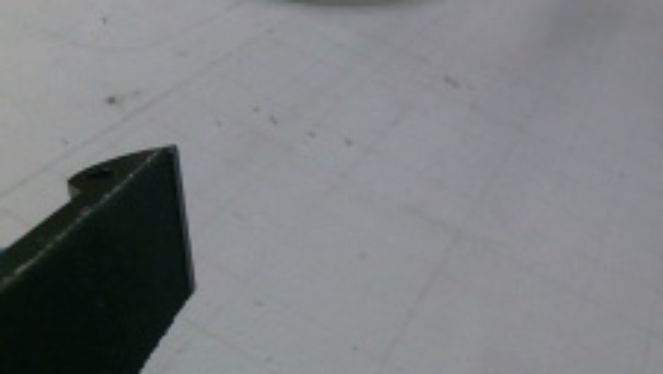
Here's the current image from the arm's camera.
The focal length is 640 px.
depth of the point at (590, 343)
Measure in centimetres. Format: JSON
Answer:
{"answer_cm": 19.6}
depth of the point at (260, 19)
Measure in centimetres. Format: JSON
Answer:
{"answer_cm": 31.1}
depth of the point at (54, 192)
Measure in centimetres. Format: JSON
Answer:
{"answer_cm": 21.2}
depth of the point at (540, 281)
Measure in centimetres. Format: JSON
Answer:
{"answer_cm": 21.3}
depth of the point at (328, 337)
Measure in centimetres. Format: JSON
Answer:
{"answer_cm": 18.7}
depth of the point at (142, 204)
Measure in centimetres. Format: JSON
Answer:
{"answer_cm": 9.0}
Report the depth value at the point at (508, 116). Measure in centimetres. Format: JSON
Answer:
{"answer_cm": 28.3}
